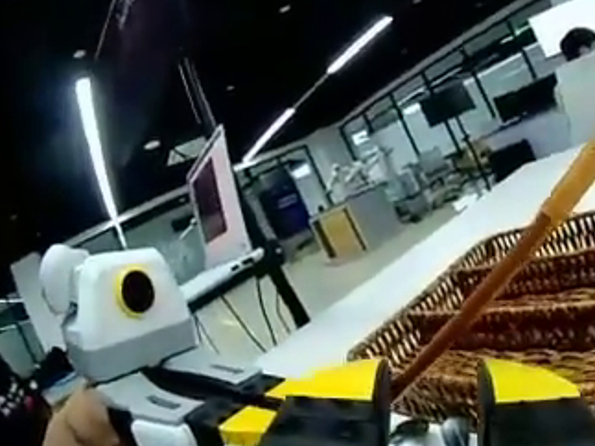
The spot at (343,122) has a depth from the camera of 5.5 metres.
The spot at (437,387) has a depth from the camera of 0.2 metres.
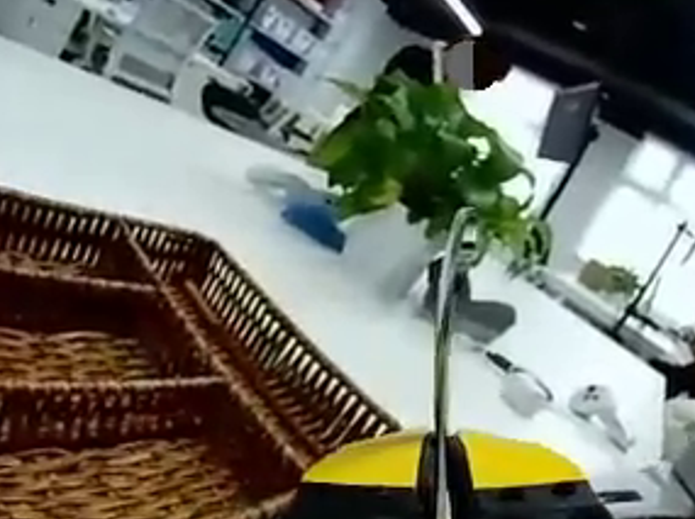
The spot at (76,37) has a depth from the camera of 2.7 metres.
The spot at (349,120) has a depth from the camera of 0.8 metres.
